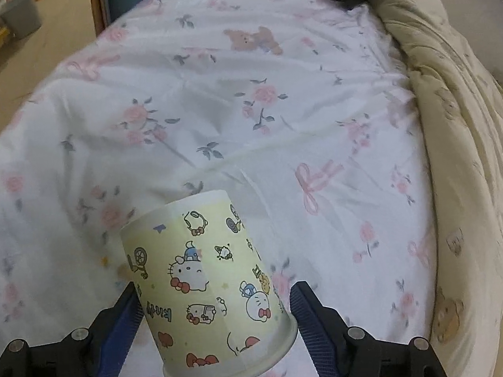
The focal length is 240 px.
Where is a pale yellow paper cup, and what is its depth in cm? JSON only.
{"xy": [204, 295], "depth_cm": 8.1}
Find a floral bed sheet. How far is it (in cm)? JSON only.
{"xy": [228, 109], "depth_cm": 19.7}
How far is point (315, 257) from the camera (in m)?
0.202
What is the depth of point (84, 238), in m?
0.172
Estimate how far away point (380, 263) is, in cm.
21.3
